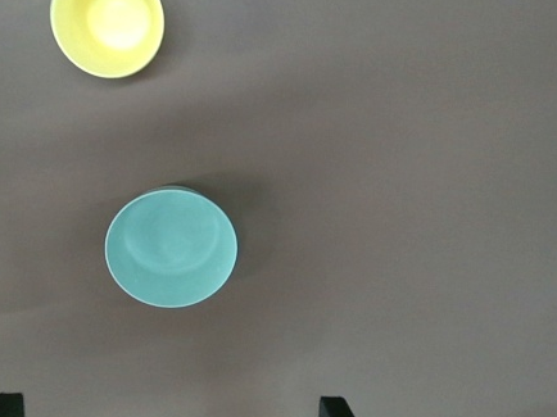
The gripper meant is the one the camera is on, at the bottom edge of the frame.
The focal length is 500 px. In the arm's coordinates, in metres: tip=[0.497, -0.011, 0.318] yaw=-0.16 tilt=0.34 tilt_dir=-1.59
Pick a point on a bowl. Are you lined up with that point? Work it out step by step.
Bowl: pixel (108, 17)
Where the gripper would land: (175, 140)
Offset right in the image ≈ -0.051 m
Offset up in the image ≈ 0.107 m
Image right, in the arm's axes = (cos(yaw), sin(yaw)) = (cos(-0.16), sin(-0.16)) = (0.987, -0.159)
Image up, in the arm's axes = (-sin(yaw), cos(yaw)) = (0.159, 0.987)
Move = offset right · image right + offset up · image up = -0.051 · (0.987, -0.159) + 0.107 · (0.159, 0.987) = (-0.033, 0.114) m
Target = tip + move = (0.497, -0.011) + (-0.033, 0.114) = (0.464, 0.103) m
Distance to move = √((-0.033)² + 0.114²) = 0.119 m
Lined up (within 0.02 m)? 0.119 ≥ 0.02, so no
